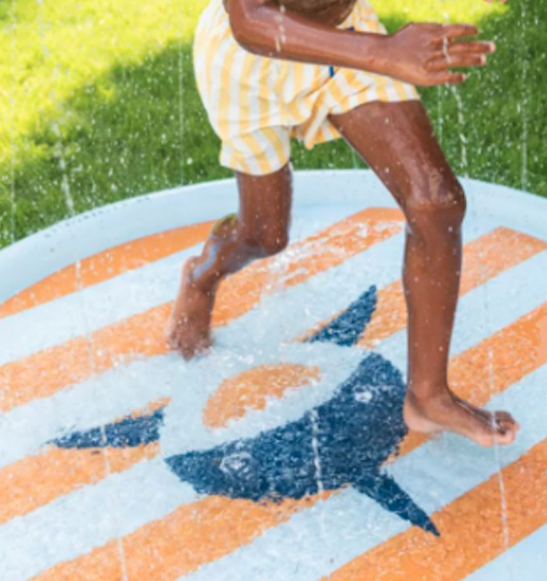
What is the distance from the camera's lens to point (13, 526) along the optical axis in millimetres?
2286

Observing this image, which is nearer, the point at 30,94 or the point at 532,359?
the point at 532,359

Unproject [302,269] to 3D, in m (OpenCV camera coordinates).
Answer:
(0.08, -0.06, 3.06)

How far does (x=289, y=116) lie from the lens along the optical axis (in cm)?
220

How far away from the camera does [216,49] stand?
89.0 inches

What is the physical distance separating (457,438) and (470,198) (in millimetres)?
1012

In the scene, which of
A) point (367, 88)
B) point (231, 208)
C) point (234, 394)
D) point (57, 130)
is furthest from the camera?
point (57, 130)

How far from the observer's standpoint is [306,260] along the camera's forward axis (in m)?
3.10

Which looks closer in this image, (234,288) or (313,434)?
(313,434)

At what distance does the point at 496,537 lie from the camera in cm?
215

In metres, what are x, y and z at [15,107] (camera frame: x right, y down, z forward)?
(-0.98, -0.70, 4.35)

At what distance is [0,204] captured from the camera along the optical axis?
365cm

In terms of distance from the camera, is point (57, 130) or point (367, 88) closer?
point (367, 88)

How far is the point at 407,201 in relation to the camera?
82.6 inches

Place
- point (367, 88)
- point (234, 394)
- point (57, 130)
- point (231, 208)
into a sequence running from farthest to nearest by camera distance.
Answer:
point (57, 130), point (231, 208), point (234, 394), point (367, 88)

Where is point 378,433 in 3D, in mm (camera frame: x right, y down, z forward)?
(226, 306, 2448)

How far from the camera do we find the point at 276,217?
8.26 ft

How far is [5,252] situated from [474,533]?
61.0 inches

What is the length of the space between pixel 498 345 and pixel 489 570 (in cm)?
75

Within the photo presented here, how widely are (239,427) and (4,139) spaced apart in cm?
200

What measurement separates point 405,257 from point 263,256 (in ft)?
1.85

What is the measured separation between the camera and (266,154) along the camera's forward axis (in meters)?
2.33

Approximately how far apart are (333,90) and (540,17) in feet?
9.63
